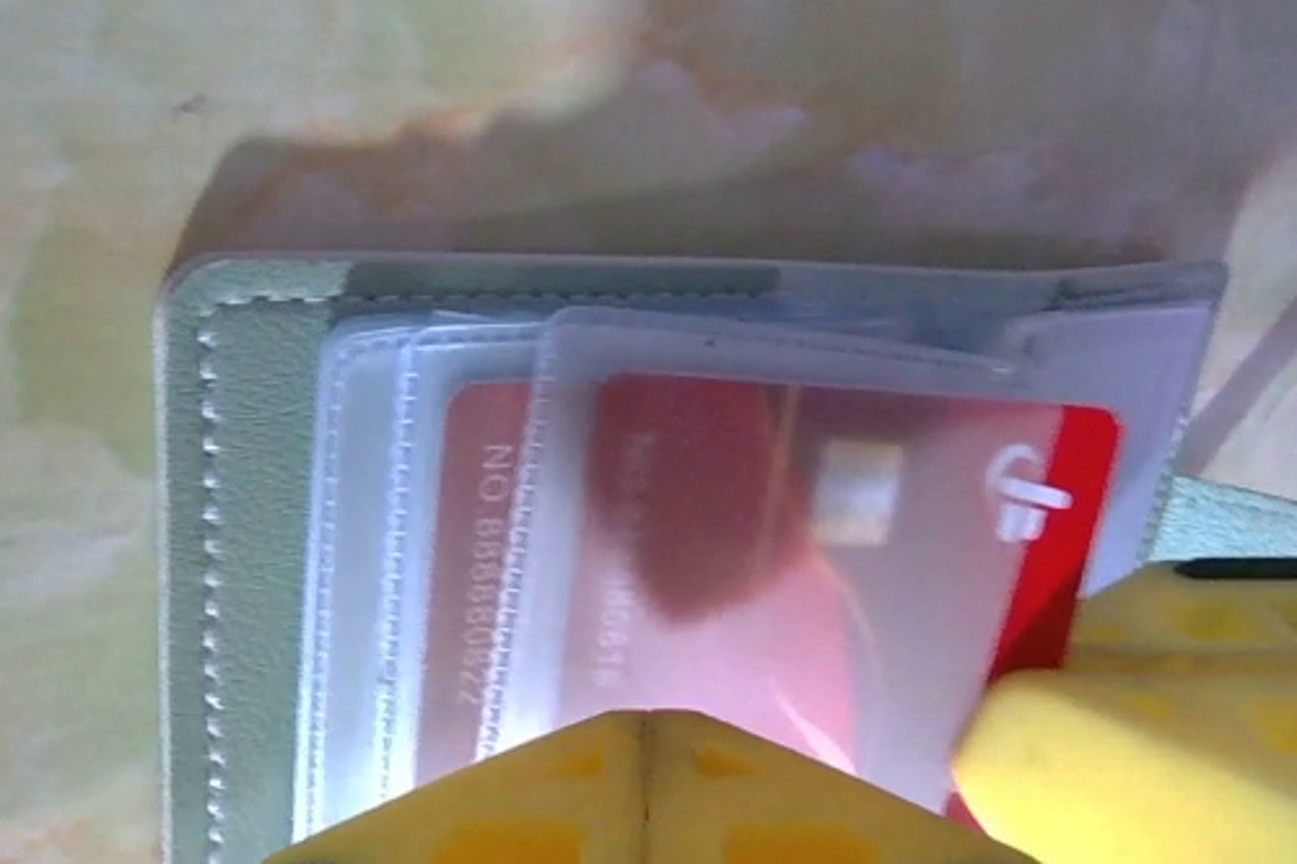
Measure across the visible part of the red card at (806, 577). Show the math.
Physical span: about 5.2 cm
Opposite edges: (579, 553), (1072, 605)
Span in the image = sqrt((1072 - 579)^2 + (605 - 553)^2) = 496 px
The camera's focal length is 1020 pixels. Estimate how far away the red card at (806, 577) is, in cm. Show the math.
Distance from the camera = focal length * physical span / span in the image = 1020 * 5.2 / 496 = 10.7 cm
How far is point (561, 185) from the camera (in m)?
0.094
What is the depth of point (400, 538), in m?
0.091
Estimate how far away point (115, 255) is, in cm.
7.5
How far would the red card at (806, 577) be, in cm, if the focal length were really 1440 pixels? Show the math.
Distance from the camera = focal length * physical span / span in the image = 1440 * 5.2 / 496 = 15.1 cm
